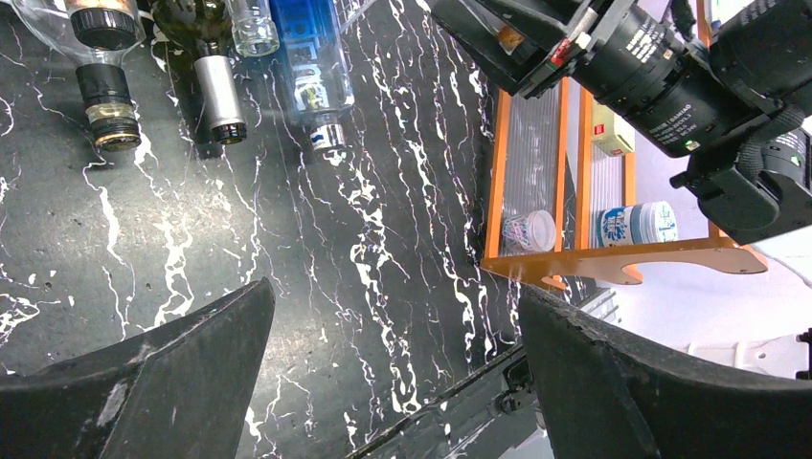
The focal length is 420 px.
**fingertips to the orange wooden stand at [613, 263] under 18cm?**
No

